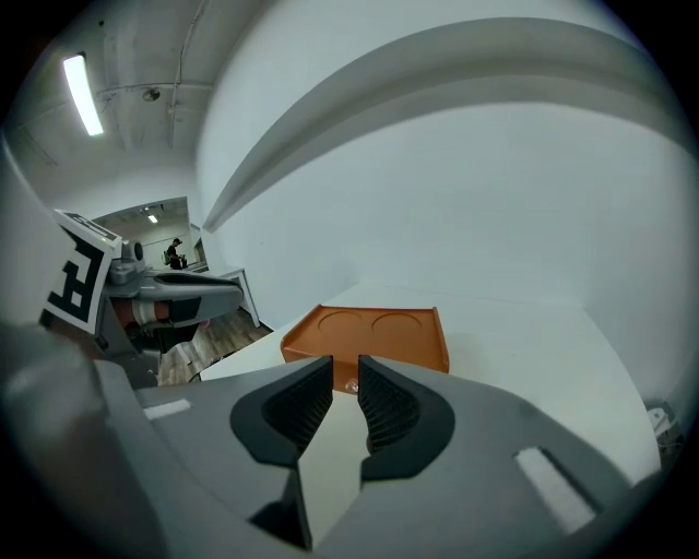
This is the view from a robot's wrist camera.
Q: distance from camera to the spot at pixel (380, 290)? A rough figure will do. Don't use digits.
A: twenty-four inches
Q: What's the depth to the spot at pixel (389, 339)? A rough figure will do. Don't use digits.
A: ten inches
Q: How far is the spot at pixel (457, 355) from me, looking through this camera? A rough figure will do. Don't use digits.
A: ten inches
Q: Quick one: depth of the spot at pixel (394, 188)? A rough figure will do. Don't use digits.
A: nineteen inches
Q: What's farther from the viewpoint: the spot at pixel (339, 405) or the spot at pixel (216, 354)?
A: the spot at pixel (216, 354)
